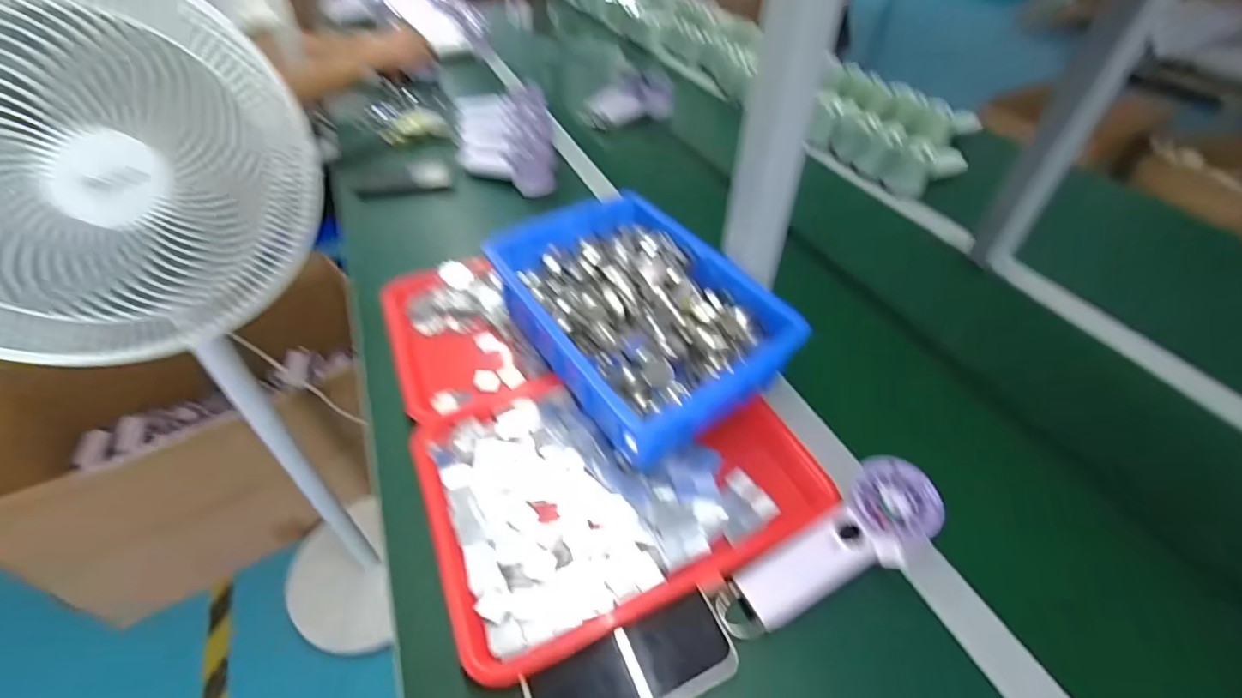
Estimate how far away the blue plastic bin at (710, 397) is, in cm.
56.5
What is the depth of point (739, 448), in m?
0.480
